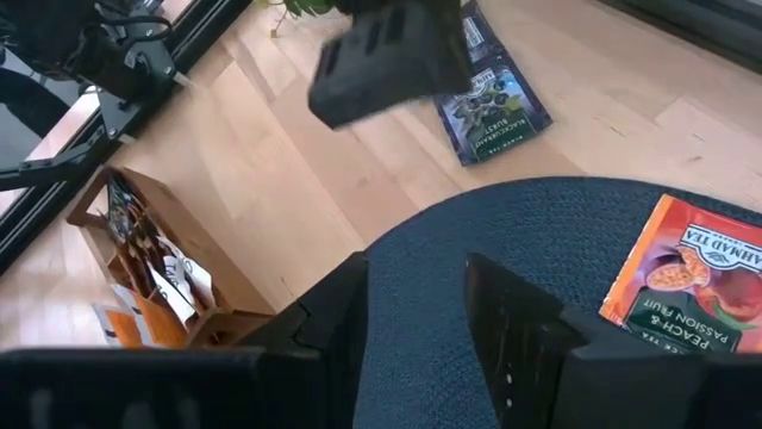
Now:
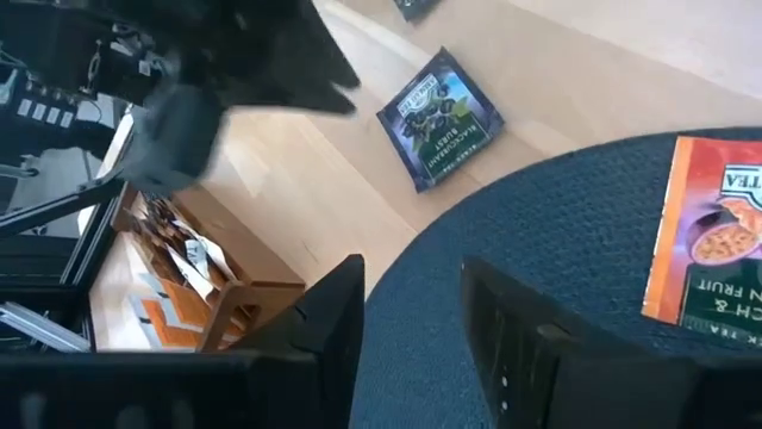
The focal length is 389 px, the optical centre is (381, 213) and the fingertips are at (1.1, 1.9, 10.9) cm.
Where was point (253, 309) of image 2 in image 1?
[223, 335]
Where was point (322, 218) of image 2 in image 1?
[304, 257]
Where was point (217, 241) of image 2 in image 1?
[196, 261]
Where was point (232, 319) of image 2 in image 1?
[204, 345]
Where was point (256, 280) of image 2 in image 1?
[237, 309]
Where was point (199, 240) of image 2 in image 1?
[178, 257]
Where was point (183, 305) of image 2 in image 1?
[157, 325]
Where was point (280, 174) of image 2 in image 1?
[265, 204]
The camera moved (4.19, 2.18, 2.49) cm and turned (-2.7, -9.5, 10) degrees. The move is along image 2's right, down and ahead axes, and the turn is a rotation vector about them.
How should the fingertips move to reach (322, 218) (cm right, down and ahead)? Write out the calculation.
In image 1: (304, 257)
Lens distortion: small
Corrected for the turn = (304, 257) rotated by (2.7, 9.5, -10) degrees = (376, 245)
Parallax in x = 376 − 322 = 54 px
Pixels from centre = 376 − 381 = -5 px
Depth = (focal length × move right − pixels from centre × move ahead) / parallax = (389 × 4.19 − (-5) × 2.49) / 54 = (1629.91 − (-12.45)) / 54 = 1642.36 / 54 = 30.4 cm
Right of the camera = (x − centre x) × depth / focal length = (322 − 381) × 30.4 / 389 = -4.6 cm
Down from the camera = (y − centre y) × depth / focal length = (218 − 213) × 30.4 / 389 = 0.4 cm
From the fingertips = (right, down, depth) − fingertips = (-4.6, 0.4, 30.4) − (1.1, 1.9, 10.9) = (-5.7, -1.5, 19.5) cm
Between the fingers? no
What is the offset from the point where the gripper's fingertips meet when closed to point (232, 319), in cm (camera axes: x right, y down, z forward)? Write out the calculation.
In image 1: (204, 345)
Lens distortion: small
Corrected for the turn = (204, 345) rotated by (2.7, 9.5, -10) degrees = (301, 340)
Parallax in x = 301 − 232 = 69 px
Pixels from centre = 301 − 381 = -80 px
Depth = (focal length × move right − pixels from centre × move ahead) / parallax = (389 × 4.19 − (-80) × 2.49) / 69 = (1629.91 − (-199.2)) / 69 = 1829.11 / 69 = 26.5 cm
Right of the camera = (x − centre x) × depth / focal length = (232 − 381) × 26.5 / 389 = -10.2 cm
Down from the camera = (y − centre y) × depth / focal length = (319 − 213) × 26.5 / 389 = 7.2 cm
From the fingertips = (right, down, depth) − fingertips = (-10.2, 7.2, 26.5) − (1.1, 1.9, 10.9) = (-11.3, 5.3, 15.6) cm
Between the fingers? no
